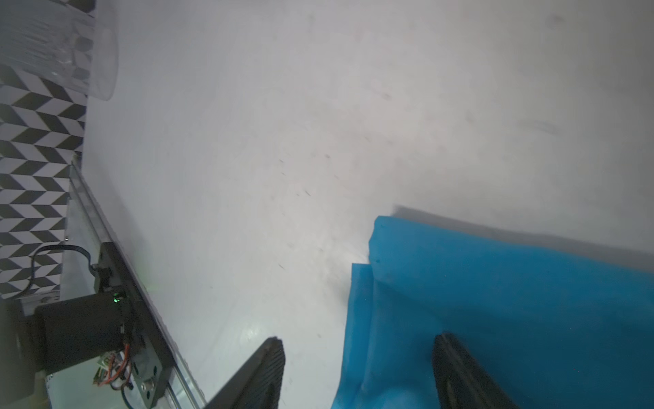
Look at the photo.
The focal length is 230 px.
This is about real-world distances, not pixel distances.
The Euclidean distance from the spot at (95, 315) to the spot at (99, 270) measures 68 millimetres.
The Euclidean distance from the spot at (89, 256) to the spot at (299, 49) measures 456 millimetres.
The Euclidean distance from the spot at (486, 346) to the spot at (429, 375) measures 26 millimetres.
